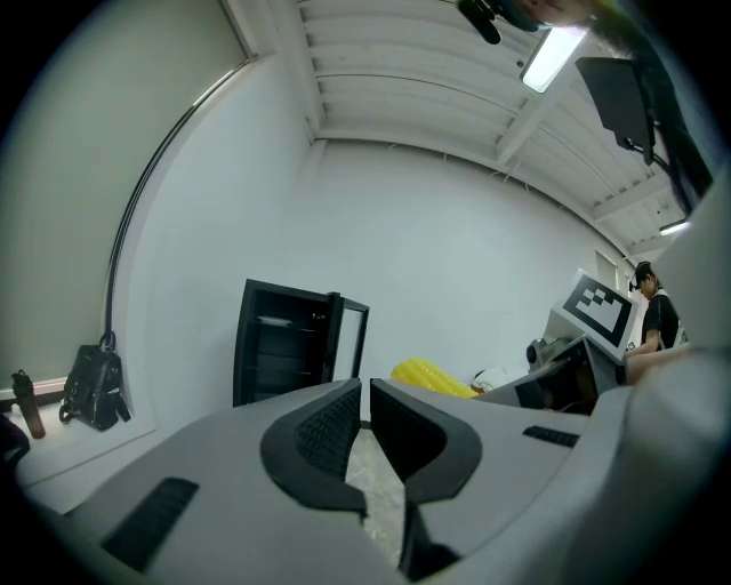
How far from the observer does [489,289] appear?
134.7cm

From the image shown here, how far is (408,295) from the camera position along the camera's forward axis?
1.347 metres

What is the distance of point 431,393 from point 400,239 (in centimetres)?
143.1

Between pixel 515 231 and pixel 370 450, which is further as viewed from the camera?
pixel 515 231

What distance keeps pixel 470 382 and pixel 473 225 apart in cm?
142.4

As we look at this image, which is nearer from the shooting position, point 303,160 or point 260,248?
point 260,248

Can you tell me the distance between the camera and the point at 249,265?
105.8cm

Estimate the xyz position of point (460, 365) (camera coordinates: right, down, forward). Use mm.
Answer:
(788, 601, 1278)

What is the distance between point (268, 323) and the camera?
0.759 m

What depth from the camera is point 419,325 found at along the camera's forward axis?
1321 millimetres

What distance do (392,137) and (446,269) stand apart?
57.41 inches

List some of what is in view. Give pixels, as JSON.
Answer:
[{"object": "strip light", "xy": [553, 56]}]

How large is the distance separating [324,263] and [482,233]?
147.8 centimetres

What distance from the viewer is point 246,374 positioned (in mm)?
620

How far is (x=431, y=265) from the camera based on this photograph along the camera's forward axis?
1.374m

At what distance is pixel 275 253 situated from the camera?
135.0cm

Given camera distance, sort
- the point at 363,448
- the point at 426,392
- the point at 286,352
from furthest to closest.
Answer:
the point at 363,448
the point at 286,352
the point at 426,392

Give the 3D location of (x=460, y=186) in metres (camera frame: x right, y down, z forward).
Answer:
(0.966, -1.096, 1.475)
